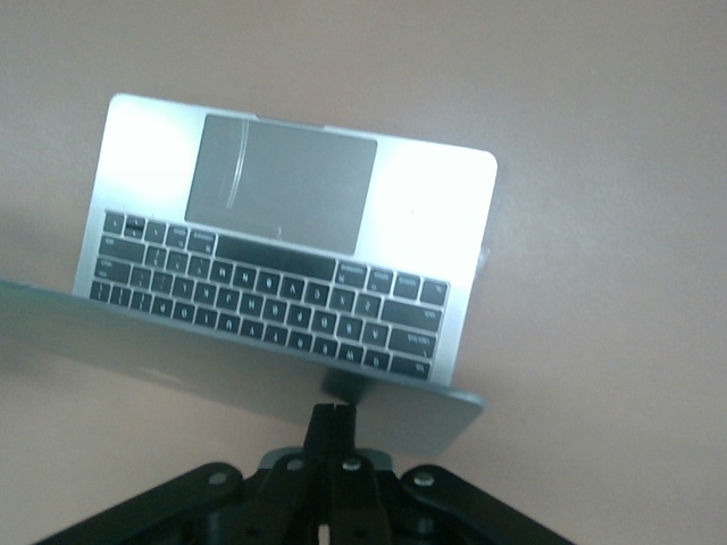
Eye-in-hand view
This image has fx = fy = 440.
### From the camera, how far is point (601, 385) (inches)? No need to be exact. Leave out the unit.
11

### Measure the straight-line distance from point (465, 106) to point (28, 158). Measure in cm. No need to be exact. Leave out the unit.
36

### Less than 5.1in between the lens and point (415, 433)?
No

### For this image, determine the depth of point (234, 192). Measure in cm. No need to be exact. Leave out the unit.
33

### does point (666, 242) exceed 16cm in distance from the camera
Yes

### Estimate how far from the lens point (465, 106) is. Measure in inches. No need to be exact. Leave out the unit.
12

